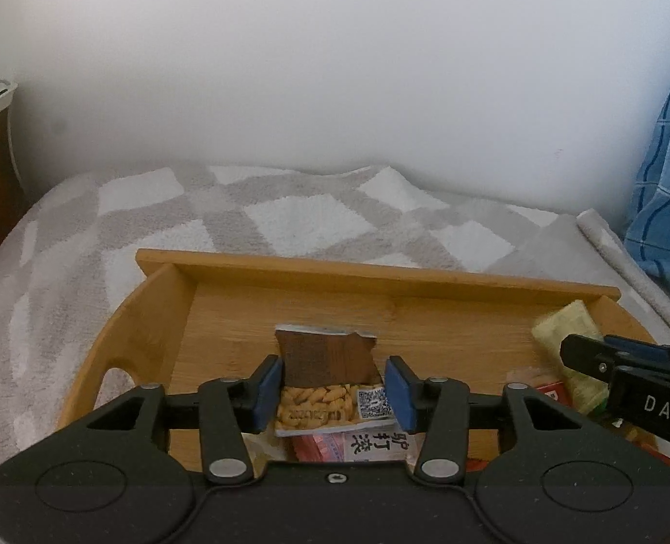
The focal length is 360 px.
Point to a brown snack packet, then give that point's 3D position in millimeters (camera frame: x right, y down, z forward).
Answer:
(327,358), at (-3, 37, 153)

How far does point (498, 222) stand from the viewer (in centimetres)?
36.1

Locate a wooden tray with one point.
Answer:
[290,271]

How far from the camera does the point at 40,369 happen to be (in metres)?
0.166

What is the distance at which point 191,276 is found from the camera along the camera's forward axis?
0.703ft

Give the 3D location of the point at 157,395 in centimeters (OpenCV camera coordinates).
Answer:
(-4.8, 3.3, 8.5)

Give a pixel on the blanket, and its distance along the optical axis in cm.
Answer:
(193, 223), 28.4 cm

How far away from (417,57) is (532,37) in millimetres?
132

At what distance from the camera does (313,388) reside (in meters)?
0.146

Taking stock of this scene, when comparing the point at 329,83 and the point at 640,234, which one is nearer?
the point at 329,83

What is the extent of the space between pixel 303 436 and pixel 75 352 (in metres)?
0.155

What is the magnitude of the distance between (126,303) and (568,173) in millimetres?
495

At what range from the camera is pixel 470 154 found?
38.7 centimetres

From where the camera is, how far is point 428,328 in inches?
8.59

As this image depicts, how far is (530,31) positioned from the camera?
0.273 m

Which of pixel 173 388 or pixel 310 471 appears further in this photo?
pixel 173 388

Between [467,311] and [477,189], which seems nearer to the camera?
[467,311]

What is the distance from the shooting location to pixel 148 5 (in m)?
0.251

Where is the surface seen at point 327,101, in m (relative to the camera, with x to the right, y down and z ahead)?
(-0.007, -0.176, 0.347)

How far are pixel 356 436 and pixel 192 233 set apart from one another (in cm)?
20.7
